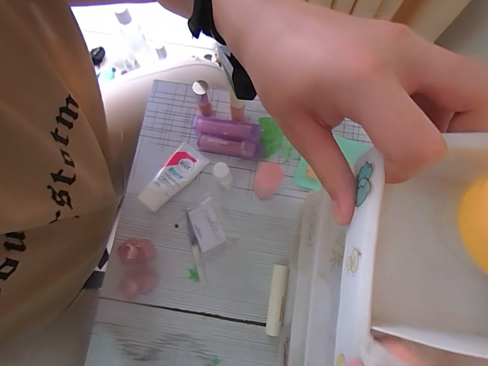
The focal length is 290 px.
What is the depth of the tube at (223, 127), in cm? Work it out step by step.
Endpoints: (193, 124), (260, 134)
Actual size ≈ 9.2 cm
Size in the image = sqrt((260 - 193)^2 + (134 - 124)^2) = 68 px
Depth = focal length * actual size / size in the image = 290 * 9.2 / 68 = 39.2 cm
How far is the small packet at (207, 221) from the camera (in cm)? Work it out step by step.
Endpoints: (201, 202), (217, 246)
Actual size ≈ 6.0 cm
Size in the image = sqrt((217 - 201)^2 + (246 - 202)^2) = 47 px
Depth = focal length * actual size / size in the image = 290 * 6.0 / 47 = 37.0 cm
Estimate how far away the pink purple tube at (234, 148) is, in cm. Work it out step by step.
Endpoints: (197, 143), (263, 152)
Actual size ≈ 8.9 cm
Size in the image = sqrt((263 - 197)^2 + (152 - 143)^2) = 67 px
Depth = focal length * actual size / size in the image = 290 * 8.9 / 67 = 38.5 cm
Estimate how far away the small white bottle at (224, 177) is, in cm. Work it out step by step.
Endpoints: (216, 163), (230, 188)
Actual size ≈ 3.5 cm
Size in the image = sqrt((230 - 216)^2 + (188 - 163)^2) = 29 px
Depth = focal length * actual size / size in the image = 290 * 3.5 / 29 = 35.0 cm
